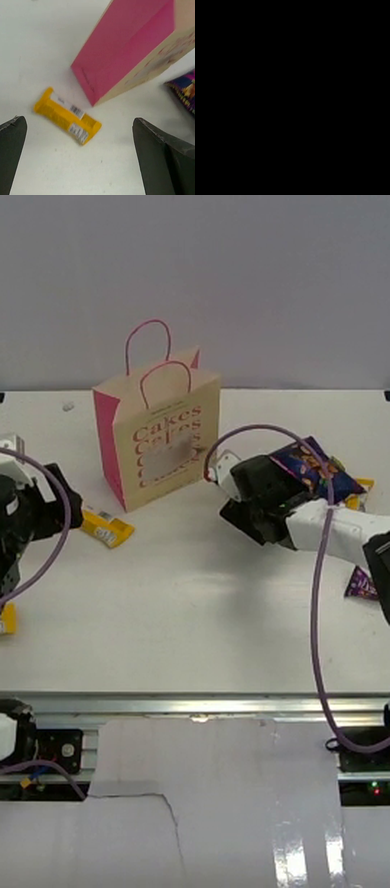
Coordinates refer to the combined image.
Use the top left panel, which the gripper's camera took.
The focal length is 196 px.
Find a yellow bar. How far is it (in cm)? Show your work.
Pixel: (67, 116)
Opposite edges: (40, 98), (93, 136)
Size in pixels = √((93 - 40)² + (136 - 98)²) = 65 px
Actual size ≈ 13.1 cm
Distance = focal length · actual size / size in pixels = 196 · 13.1 / 65 = 39.5 cm
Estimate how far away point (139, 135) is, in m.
0.131
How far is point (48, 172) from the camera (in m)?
0.361
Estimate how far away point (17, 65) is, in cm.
41.8
